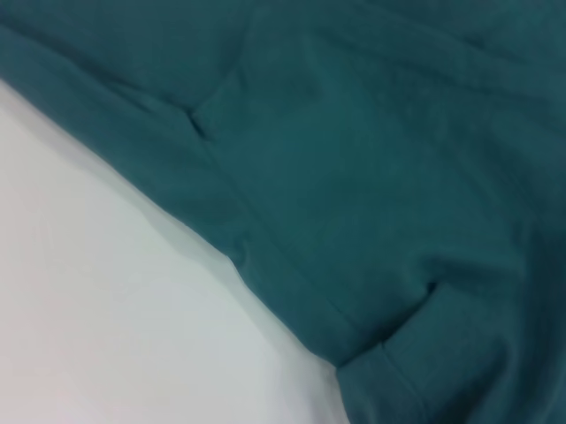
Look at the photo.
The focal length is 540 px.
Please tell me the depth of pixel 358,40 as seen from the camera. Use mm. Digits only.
263
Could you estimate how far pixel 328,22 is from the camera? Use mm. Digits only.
263
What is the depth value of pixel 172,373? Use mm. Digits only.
214
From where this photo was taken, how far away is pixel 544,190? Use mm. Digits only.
236
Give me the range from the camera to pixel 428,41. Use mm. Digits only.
264
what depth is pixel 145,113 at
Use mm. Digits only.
241
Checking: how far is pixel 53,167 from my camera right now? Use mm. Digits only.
244
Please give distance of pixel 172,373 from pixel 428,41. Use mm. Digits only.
193
